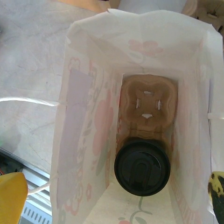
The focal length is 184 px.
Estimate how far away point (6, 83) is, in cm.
47.1
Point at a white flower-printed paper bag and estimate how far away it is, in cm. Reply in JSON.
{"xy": [88, 116], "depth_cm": 21.9}
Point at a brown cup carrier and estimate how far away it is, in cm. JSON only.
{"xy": [148, 100], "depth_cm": 38.4}
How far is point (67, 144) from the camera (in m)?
0.182
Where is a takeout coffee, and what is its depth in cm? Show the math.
Pixel: (142, 167)
Endpoints: (142, 138), (142, 196)
Span in pixels = 196 − 138 = 58 px
Actual span ≈ 8.7 cm
Depth = focal length × actual span ÷ span in pixels = 184 × 8.7 ÷ 58 = 27.6 cm
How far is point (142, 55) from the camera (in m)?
0.228
